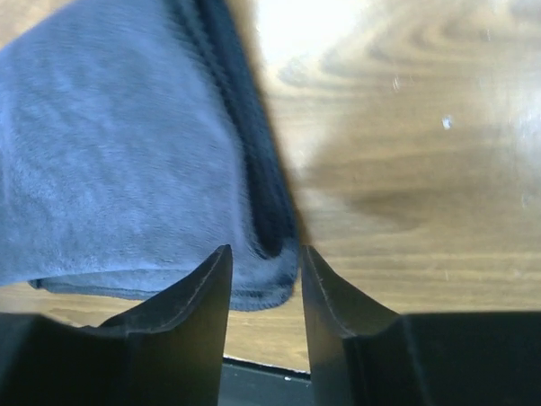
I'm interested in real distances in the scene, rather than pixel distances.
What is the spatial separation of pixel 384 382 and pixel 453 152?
119 millimetres

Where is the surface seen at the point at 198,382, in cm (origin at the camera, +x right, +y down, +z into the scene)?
(-1.8, 4.6, 8.9)

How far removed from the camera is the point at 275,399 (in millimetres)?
263

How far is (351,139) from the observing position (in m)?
0.155

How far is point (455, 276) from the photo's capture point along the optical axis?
0.523ft

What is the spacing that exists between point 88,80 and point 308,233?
149mm

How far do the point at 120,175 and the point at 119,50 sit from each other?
0.238 feet

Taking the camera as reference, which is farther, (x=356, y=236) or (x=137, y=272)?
(x=137, y=272)

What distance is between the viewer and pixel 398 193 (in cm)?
15.5

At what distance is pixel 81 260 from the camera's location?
26.3 centimetres

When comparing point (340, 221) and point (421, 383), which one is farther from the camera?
point (340, 221)

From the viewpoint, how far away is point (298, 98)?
158 mm

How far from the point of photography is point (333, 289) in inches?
3.73

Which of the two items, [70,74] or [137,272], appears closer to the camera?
[70,74]

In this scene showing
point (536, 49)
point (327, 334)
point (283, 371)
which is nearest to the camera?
point (327, 334)

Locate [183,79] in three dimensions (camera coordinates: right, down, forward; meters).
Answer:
(-0.042, -0.059, 0.171)

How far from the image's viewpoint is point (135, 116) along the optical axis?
0.195 meters

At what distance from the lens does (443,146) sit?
13.9 centimetres

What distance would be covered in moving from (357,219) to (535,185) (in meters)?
0.072

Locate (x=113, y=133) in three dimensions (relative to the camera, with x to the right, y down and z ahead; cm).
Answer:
(-9.1, -4.0, 20.6)

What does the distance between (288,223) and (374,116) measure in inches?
2.70

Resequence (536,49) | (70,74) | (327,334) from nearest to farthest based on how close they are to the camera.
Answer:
(327,334) → (536,49) → (70,74)

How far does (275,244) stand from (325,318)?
0.111m
